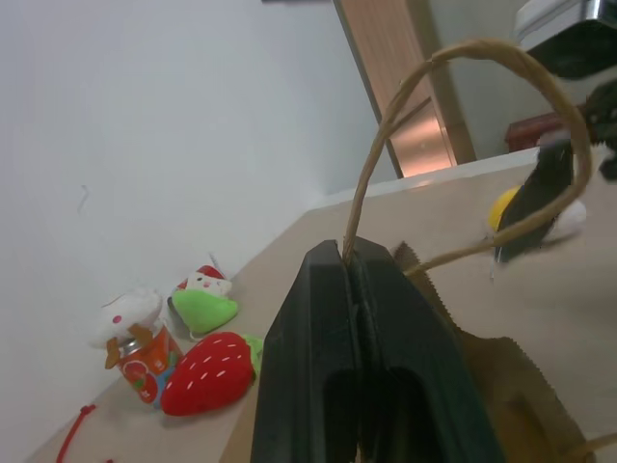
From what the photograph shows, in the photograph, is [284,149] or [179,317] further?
[284,149]

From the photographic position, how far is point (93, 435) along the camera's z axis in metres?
0.45

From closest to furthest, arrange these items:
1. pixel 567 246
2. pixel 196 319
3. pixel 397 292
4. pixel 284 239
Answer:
pixel 397 292
pixel 567 246
pixel 196 319
pixel 284 239

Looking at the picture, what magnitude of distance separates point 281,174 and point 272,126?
11.2cm

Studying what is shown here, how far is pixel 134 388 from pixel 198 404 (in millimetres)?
98

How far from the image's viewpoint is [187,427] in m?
0.39

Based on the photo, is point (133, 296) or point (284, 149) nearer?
point (133, 296)

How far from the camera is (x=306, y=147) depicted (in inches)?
37.95

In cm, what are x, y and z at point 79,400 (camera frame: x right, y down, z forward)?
(-31.0, 23.0, 50.8)

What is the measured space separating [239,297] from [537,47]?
1.804 feet

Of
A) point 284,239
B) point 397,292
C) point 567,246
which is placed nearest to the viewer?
point 397,292

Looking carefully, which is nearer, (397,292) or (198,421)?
(397,292)

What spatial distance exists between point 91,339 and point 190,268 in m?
0.27

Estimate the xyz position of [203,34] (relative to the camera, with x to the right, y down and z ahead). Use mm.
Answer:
(-221, -414, 796)

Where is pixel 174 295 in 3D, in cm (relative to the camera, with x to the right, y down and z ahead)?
(-20.2, 9.8, 57.5)

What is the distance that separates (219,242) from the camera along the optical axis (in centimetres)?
73.3

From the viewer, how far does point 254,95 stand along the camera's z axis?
85.7 cm

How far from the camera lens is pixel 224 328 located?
0.55m

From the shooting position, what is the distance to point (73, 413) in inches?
19.71

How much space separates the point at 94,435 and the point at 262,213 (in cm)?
49.9

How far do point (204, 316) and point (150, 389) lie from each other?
0.14 metres

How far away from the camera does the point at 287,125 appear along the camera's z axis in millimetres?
925

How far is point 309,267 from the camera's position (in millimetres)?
77
